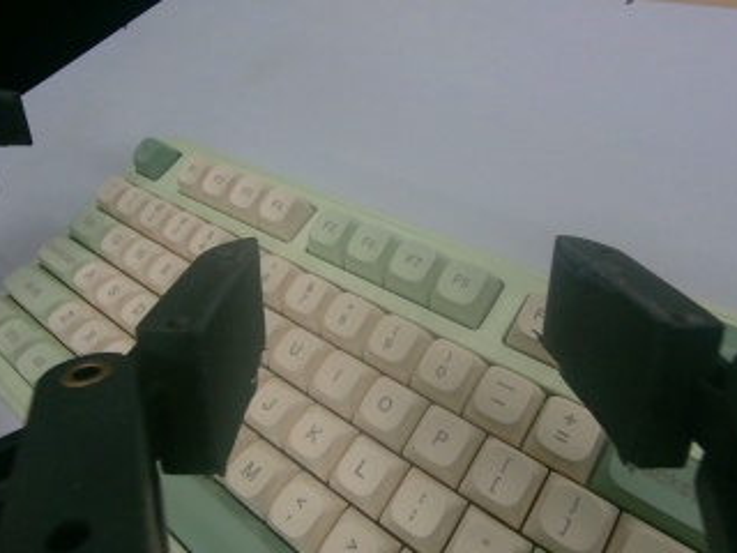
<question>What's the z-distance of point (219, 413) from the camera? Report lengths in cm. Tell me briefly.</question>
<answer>Maybe 7.5 cm.</answer>
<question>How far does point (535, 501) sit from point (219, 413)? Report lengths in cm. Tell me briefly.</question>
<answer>approx 8.7 cm</answer>
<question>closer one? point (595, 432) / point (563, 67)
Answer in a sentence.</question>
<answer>The closer one is point (595, 432).</answer>
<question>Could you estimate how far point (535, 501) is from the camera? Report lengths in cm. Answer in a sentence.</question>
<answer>I'd say 12.3 cm.</answer>
